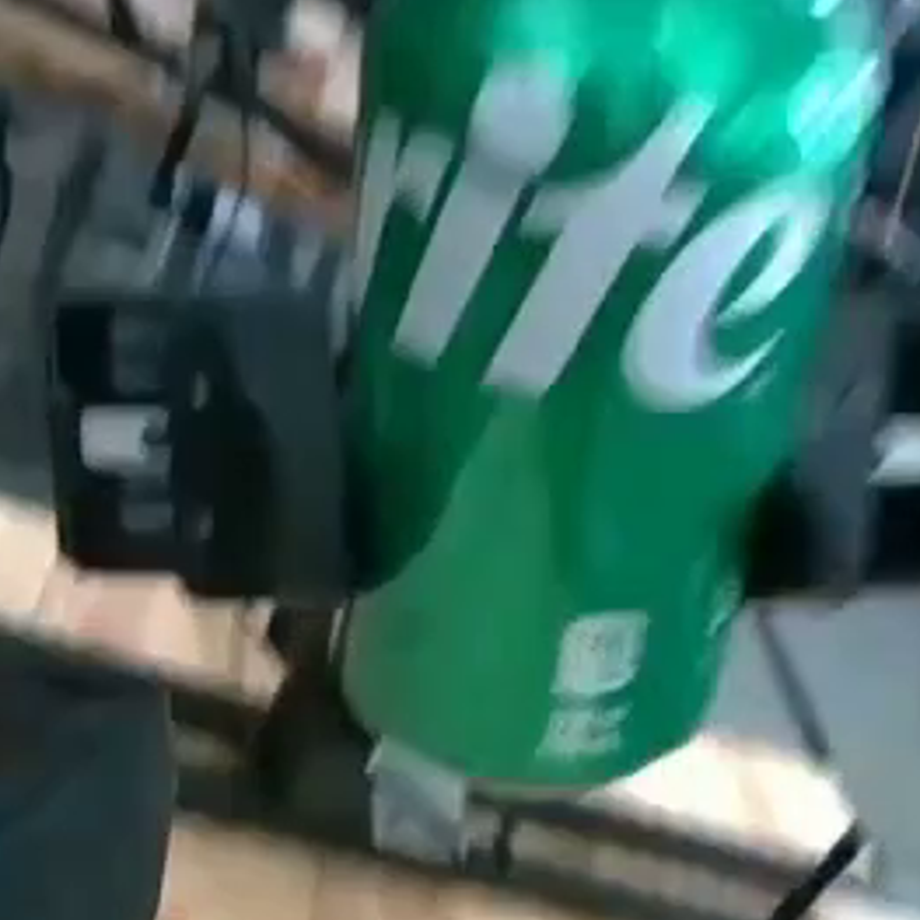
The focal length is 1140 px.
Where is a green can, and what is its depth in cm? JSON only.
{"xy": [620, 89], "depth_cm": 12.1}
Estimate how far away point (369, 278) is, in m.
0.147
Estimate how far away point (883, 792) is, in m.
2.472
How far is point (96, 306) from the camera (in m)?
0.202
